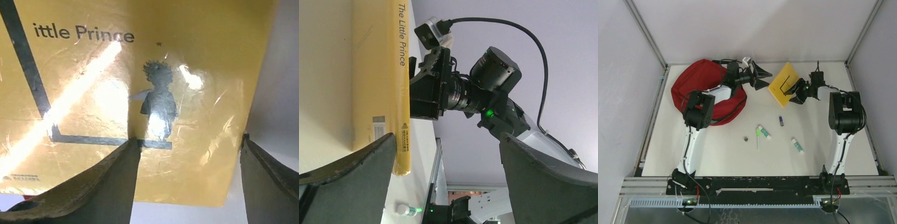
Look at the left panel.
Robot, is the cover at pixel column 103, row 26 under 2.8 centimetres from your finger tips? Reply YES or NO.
NO.
